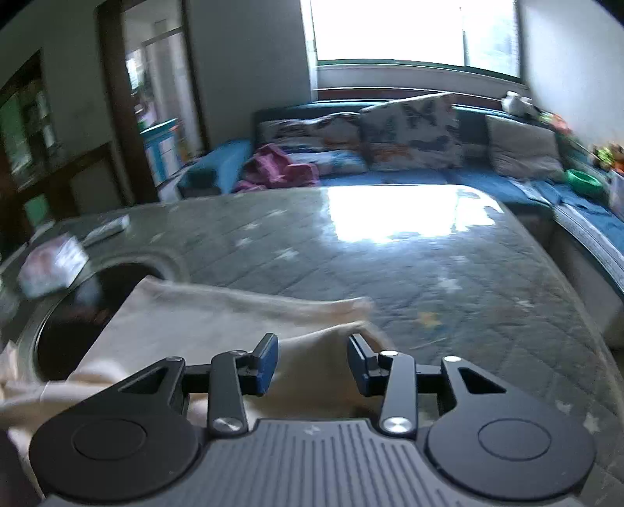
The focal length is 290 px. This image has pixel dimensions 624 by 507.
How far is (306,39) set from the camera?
1430 mm

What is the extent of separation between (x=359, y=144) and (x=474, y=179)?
2.340 ft

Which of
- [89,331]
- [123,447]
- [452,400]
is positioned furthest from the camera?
[89,331]

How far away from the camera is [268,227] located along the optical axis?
1.395 feet

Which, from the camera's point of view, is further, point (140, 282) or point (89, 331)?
point (140, 282)

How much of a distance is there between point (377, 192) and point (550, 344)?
379mm

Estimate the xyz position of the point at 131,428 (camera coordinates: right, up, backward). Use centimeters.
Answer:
(-4.0, -3.5, -4.7)

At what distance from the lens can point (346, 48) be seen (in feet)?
6.497

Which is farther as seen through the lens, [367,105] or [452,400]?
[367,105]

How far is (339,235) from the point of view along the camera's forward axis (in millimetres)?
390

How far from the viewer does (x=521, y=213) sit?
3.860ft

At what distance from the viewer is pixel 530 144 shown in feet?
4.564

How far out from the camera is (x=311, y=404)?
15.0 centimetres

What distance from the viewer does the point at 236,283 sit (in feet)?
1.072

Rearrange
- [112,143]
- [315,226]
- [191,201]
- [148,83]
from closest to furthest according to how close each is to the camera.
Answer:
[315,226] < [191,201] < [112,143] < [148,83]

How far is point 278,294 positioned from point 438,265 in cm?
18.7

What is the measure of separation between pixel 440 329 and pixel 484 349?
0.153ft

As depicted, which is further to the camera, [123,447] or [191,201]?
[191,201]

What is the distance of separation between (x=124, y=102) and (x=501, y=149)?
286.9 centimetres

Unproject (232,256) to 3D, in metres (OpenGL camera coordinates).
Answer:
(-0.106, 0.017, -0.372)

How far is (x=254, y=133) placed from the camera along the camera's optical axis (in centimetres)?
170.0

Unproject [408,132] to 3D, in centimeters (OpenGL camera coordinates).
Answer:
(57.4, 82.5, -152.4)

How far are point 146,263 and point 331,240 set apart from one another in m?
0.278
